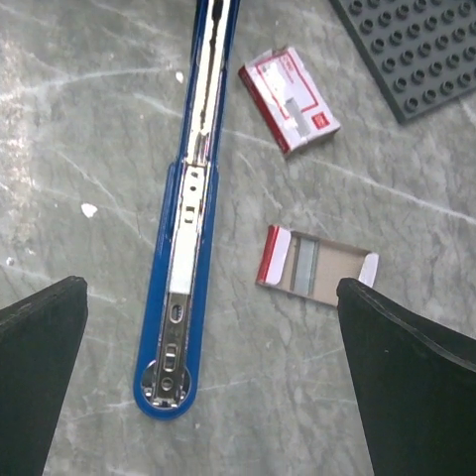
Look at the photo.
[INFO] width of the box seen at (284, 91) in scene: 0.04 meters.
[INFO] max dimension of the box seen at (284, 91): 0.07 meters.
